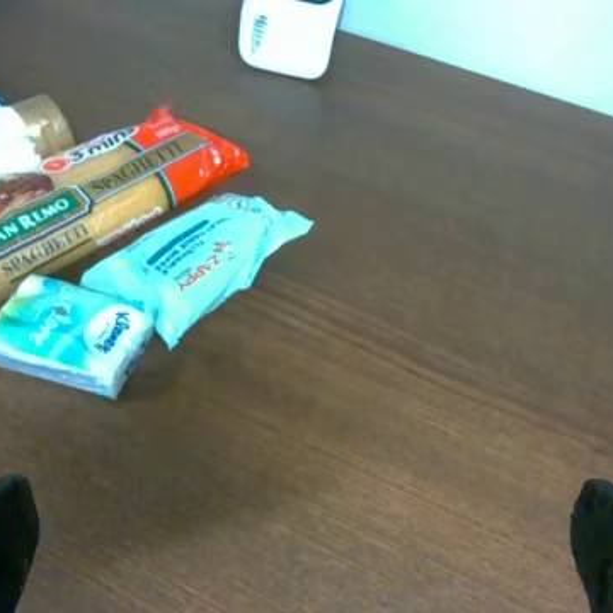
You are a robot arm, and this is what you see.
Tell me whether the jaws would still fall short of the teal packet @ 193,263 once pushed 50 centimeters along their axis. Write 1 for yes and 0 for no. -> 0
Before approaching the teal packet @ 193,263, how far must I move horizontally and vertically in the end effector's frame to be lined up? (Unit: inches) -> It's 2.6 inches left and 1.6 inches down.
